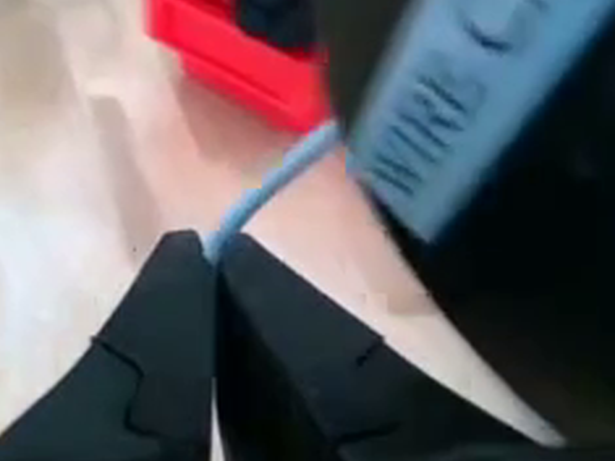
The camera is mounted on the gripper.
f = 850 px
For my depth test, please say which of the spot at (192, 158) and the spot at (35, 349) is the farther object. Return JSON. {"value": "spot at (192, 158)"}
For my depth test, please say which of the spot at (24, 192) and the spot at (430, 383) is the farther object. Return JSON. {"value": "spot at (24, 192)"}
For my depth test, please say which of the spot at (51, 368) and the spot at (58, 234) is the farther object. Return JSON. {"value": "spot at (58, 234)"}
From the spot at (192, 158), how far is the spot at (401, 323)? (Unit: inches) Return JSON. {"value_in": 4.6}
